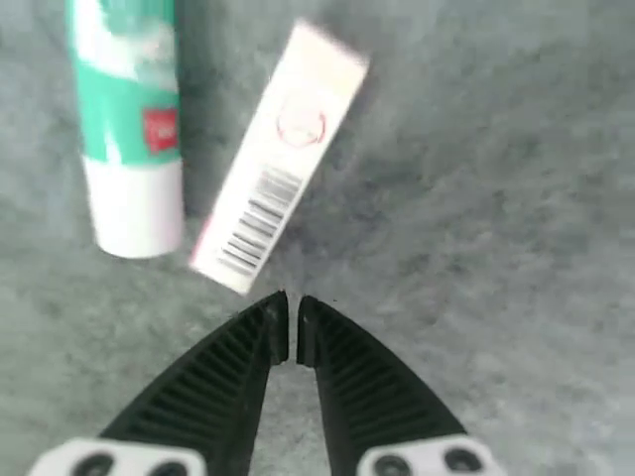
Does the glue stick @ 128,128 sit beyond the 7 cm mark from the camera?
Yes
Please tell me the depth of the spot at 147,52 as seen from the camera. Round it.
~9 cm
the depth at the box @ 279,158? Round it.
~10 cm
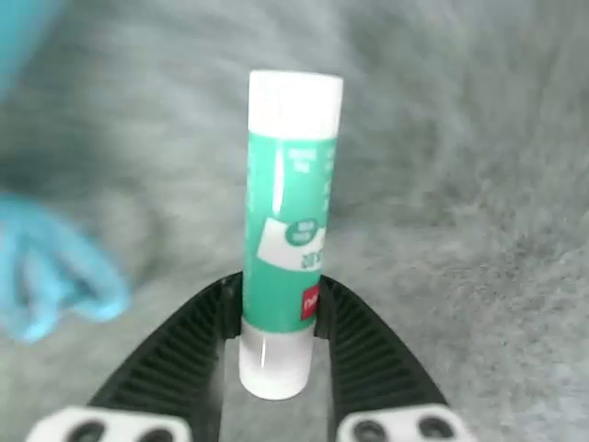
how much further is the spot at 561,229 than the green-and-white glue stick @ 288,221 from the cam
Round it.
~5 cm
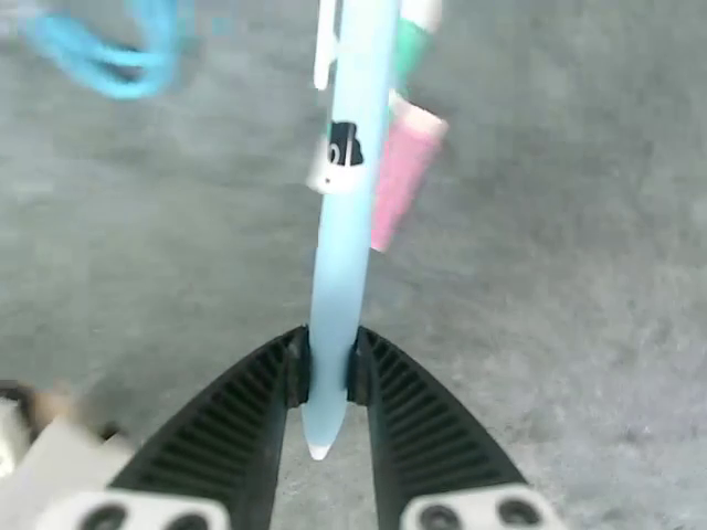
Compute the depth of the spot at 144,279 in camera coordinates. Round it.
~22 cm
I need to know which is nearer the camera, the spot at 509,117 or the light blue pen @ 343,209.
The light blue pen @ 343,209
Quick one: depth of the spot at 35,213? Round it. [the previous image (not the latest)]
~15 cm
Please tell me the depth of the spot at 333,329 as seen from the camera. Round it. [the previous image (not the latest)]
~11 cm
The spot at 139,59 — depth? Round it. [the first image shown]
~9 cm
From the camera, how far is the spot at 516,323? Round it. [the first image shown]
~13 cm
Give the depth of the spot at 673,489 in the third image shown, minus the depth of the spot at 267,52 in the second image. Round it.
16 cm
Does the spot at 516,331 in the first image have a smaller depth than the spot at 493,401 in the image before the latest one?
Yes
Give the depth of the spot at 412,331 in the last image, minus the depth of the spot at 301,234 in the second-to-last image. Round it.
13 cm
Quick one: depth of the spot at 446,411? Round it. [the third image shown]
~10 cm
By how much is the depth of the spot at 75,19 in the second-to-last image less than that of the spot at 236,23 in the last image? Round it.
6 cm
